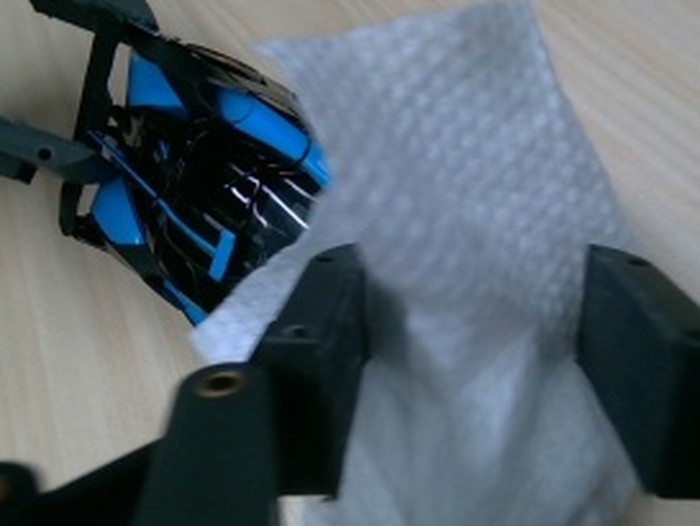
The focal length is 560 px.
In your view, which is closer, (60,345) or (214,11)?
(60,345)

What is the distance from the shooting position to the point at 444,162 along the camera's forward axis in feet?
0.309

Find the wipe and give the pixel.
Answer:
[455,221]

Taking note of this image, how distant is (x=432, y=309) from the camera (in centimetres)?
8.8

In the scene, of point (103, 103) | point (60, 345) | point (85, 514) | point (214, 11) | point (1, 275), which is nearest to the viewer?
point (85, 514)

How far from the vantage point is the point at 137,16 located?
161 millimetres

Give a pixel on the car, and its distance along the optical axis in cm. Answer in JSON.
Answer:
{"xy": [198, 193], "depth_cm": 15.6}

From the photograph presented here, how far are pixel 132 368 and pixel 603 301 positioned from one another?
144 mm

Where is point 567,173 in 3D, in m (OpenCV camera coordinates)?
(0.039, -0.016, 0.096)

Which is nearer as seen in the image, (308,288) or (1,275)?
(308,288)

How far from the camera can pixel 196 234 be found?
0.157m

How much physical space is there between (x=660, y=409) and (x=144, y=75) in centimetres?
15.2

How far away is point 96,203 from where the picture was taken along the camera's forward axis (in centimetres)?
16.9

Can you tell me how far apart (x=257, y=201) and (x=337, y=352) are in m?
0.086

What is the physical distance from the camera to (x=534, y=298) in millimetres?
91

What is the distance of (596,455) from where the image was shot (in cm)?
8.8

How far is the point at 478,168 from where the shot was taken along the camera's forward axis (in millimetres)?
94

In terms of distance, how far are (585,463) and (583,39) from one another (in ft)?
0.456

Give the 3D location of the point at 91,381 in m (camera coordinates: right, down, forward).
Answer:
(-0.078, 0.036, 0.182)
